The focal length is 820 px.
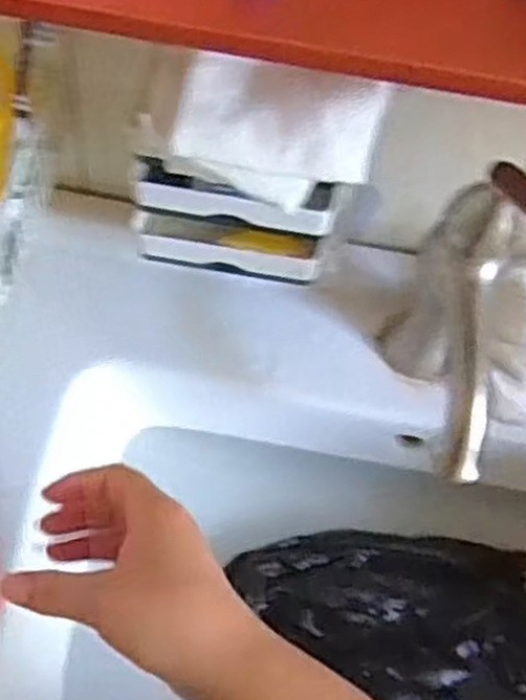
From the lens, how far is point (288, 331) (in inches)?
23.85

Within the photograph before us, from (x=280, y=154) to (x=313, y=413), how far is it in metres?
0.235

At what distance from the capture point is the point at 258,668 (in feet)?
1.047

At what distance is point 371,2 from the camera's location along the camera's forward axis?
0.384m

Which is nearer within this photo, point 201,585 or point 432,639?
point 201,585

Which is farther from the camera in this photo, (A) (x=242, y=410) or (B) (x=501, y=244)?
(A) (x=242, y=410)

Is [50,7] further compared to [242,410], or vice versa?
[242,410]

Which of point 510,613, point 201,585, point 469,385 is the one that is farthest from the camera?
point 510,613

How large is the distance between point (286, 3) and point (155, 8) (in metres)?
0.060

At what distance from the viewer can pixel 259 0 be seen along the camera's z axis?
1.243 ft

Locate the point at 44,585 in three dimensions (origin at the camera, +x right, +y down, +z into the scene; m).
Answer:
(-0.097, 0.105, 0.355)

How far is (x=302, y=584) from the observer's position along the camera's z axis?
581 mm

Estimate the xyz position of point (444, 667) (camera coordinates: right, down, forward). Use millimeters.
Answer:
(124, 217, 560)

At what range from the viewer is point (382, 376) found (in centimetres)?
60.6

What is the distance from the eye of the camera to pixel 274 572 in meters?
0.575

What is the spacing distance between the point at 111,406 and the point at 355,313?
0.191 meters

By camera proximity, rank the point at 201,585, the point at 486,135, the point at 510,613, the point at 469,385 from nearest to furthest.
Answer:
the point at 201,585, the point at 469,385, the point at 486,135, the point at 510,613

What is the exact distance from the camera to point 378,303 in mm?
600

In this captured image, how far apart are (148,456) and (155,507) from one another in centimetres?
39.3

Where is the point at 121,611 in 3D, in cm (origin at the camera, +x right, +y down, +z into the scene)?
(-6.0, 11.2, 34.1)

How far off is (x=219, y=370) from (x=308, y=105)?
23.2 cm

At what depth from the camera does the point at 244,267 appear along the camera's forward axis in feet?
1.777

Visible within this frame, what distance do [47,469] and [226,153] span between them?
253mm
